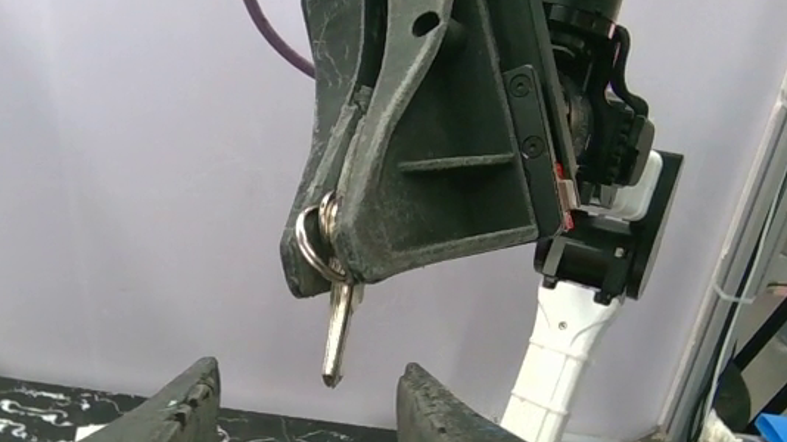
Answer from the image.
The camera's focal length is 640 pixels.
The straight-line distance between the gripper tips and the key at (345, 292) is 2.2 centimetres.
